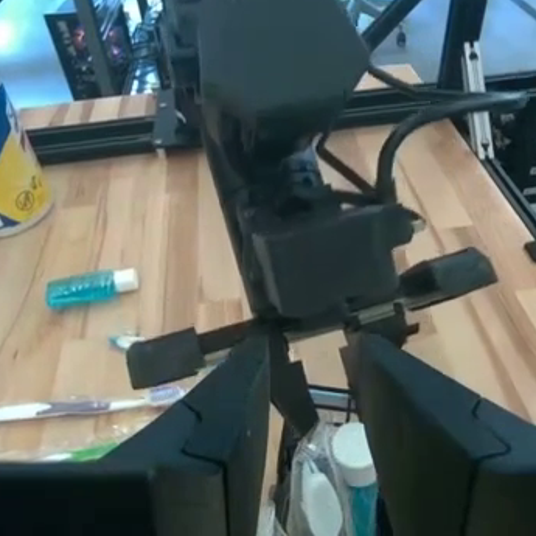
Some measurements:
The planar move that aligns the end effector with the white cap near (350, 443) is 0.02m right and 0.08m down.
To reach the small teal tube near (87, 288), the hand has to go left.
Along the tool axis, the small teal tube near (87, 288) sits beyond the tool tip by 0.37m.
In the pointing direction, the distance still to close between the jaws and the white cap near (350, 443) is 0.06m.
